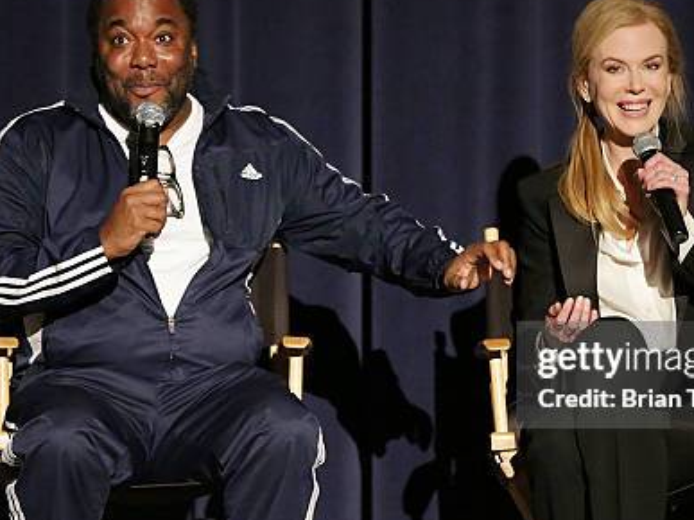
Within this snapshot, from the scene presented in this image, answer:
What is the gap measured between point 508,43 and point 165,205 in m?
2.16

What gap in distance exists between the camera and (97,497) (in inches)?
212

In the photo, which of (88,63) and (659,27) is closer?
(659,27)

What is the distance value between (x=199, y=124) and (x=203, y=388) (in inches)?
23.6

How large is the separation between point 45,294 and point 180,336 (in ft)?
1.25

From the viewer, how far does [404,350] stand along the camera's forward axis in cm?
746

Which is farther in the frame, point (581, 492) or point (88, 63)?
point (88, 63)

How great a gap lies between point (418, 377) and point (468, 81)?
2.08 ft

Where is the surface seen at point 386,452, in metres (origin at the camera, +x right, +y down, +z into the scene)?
(0.08, 0.41, 7.45)

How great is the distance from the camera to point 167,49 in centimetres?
609

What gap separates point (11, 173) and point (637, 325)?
1.11m

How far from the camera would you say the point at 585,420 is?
5564mm

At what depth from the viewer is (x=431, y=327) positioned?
747 centimetres

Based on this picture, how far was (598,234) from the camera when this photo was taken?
615 centimetres

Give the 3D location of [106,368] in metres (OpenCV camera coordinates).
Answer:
(-0.40, 0.18, 5.87)

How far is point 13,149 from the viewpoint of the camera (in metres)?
6.05

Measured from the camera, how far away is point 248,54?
7474 mm

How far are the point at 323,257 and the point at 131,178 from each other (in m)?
0.88

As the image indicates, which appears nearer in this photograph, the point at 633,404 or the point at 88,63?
the point at 633,404

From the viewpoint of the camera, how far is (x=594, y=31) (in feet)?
20.3

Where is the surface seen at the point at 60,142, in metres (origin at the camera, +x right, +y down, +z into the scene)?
(-0.50, -0.20, 6.12)
